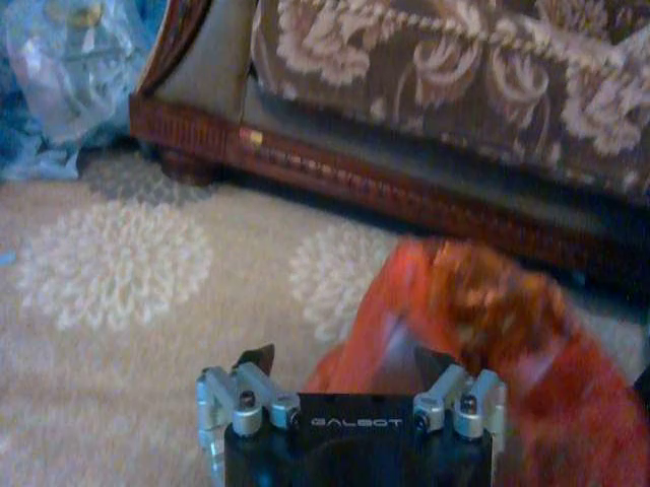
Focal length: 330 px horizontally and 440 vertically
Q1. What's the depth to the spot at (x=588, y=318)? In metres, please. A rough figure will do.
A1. 0.93 metres.

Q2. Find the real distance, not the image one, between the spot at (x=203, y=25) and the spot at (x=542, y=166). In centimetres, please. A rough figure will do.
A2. 79 centimetres.

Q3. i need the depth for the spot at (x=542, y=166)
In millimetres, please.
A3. 733 millimetres.

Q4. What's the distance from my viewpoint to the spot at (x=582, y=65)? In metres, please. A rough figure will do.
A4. 0.69 metres.

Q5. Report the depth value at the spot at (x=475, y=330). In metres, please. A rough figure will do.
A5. 0.37 metres.

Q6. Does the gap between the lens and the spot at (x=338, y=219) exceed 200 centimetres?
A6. Nope.

